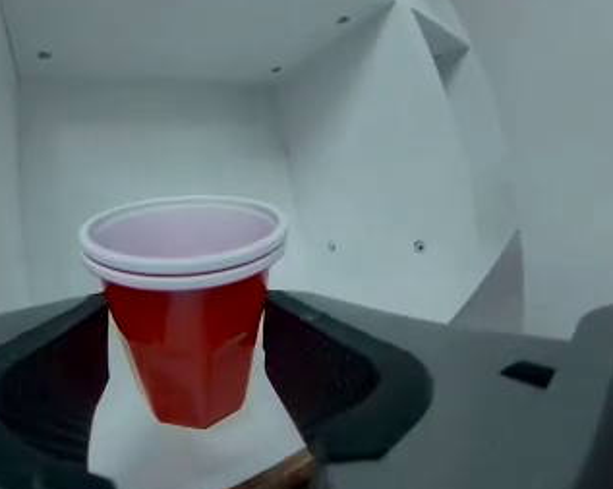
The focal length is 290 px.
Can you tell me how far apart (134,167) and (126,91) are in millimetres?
101

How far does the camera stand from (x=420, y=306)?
37.9cm

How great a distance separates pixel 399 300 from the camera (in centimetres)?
39.7

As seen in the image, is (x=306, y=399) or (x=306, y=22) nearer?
(x=306, y=399)

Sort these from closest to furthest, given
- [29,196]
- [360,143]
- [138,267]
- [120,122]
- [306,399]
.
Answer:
[138,267] → [306,399] → [29,196] → [120,122] → [360,143]

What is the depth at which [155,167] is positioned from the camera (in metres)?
0.312

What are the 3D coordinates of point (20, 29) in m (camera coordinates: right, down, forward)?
(-0.233, -0.176, 0.119)

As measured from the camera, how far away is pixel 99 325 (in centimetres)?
7.6

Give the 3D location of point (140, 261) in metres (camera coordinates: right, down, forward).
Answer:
(-0.039, 0.006, 0.064)

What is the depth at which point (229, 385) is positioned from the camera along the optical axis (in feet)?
0.362

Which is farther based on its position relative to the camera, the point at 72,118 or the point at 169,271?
the point at 72,118

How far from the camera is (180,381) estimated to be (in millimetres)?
97

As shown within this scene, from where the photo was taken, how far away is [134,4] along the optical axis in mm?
159

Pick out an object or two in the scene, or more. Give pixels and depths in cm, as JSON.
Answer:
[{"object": "cup", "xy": [188, 325], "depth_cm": 7.9}]

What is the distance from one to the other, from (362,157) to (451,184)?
113 millimetres

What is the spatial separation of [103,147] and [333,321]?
0.321 m

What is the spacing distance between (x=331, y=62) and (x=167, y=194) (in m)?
0.282

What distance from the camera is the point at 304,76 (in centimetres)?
39.3
